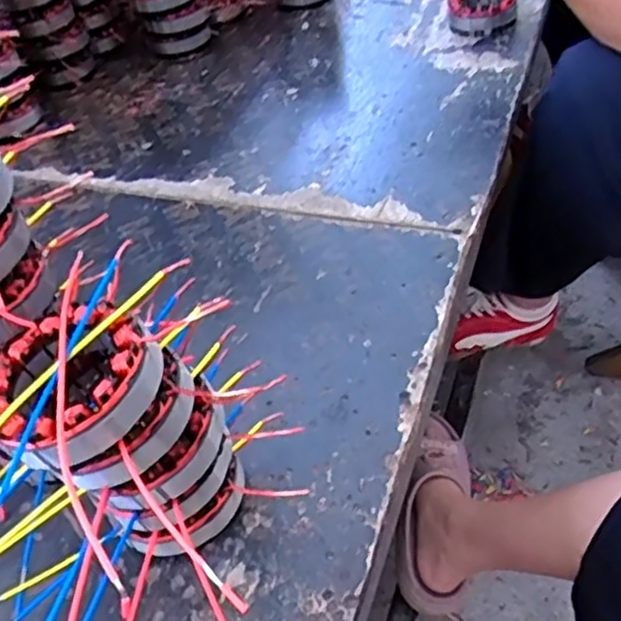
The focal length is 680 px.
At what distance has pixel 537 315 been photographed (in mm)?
966

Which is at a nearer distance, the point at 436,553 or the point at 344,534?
the point at 344,534

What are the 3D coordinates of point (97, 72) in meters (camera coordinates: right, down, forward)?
(-0.281, -0.313, 0.929)

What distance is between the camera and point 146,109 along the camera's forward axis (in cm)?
84.3

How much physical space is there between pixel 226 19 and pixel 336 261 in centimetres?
52.3

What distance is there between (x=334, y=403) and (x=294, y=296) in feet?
0.392

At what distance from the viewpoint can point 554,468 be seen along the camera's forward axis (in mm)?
1014

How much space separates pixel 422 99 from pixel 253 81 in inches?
8.66

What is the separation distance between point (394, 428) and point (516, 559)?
0.933ft

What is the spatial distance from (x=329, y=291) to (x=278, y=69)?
0.422 m

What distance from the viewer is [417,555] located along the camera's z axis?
2.496ft

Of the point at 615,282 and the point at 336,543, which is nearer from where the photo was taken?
the point at 336,543

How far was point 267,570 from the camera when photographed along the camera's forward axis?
1.356ft

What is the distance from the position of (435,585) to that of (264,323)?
0.386m

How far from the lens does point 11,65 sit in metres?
0.786

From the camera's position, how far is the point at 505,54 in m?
0.805

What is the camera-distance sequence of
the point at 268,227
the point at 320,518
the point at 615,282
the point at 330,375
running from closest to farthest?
the point at 320,518 → the point at 330,375 → the point at 268,227 → the point at 615,282

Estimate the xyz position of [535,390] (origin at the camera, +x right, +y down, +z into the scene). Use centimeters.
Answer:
(37.0, 13.2, 110.5)

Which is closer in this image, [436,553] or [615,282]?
[436,553]

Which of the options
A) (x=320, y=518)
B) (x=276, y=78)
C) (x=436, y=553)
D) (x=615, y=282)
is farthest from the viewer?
(x=615, y=282)

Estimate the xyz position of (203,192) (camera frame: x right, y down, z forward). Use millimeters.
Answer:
(-106, -117, 692)

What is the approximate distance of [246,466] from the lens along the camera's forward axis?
1.555 ft

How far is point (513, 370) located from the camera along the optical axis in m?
1.134
